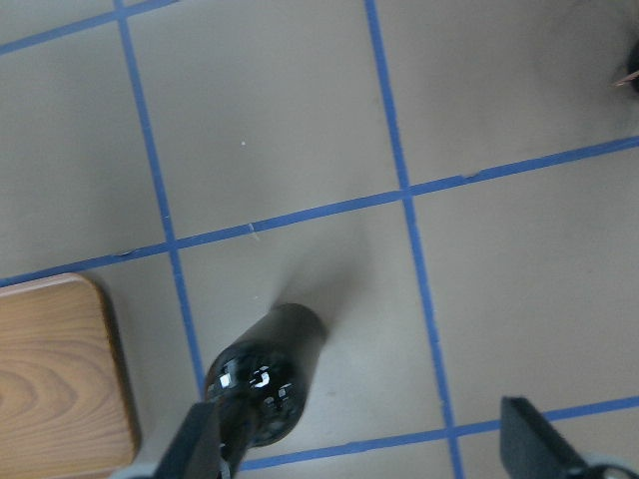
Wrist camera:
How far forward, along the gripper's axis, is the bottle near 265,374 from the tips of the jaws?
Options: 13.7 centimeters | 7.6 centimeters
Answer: 13.7 centimeters
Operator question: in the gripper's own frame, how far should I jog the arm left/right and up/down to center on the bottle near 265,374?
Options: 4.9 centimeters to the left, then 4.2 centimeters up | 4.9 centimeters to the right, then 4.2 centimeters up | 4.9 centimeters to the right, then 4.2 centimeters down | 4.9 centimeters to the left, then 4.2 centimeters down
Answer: 4.9 centimeters to the left, then 4.2 centimeters down
